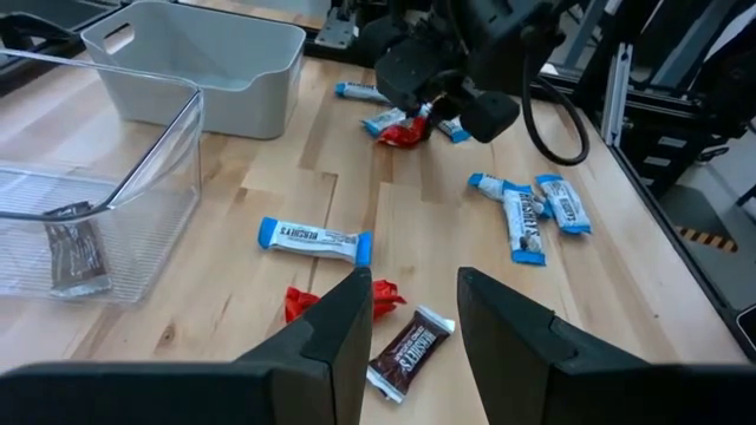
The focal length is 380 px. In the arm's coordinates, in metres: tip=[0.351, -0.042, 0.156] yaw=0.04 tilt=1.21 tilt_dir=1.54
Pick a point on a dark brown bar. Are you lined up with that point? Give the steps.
Dark brown bar: at (406, 347)
Going straight down, the gripper lands: below the picture
Offset right in the picture ≈ 0.034 m
Offset up in the picture ≈ 0.067 m
Picture right, in the arm's axes = (cos(yaw), sin(yaw)) = (cos(0.04), sin(0.04)) = (0.999, 0.040)
Picture up, in the arm's axes = (-sin(yaw), cos(yaw)) = (-0.040, 0.999)
Move = offset right * picture right + offset up * picture up = 0.034 * (0.999, 0.040) + 0.067 * (-0.040, 0.999) = (0.031, 0.068) m
Goal = tip + move = (0.351, -0.042) + (0.031, 0.068) = (0.382, 0.026) m
Distance to move = sqrt(0.031^2 + 0.068^2) = 0.075 m
Lined up (within 0.02 m)? 0.075 >= 0.02, so no
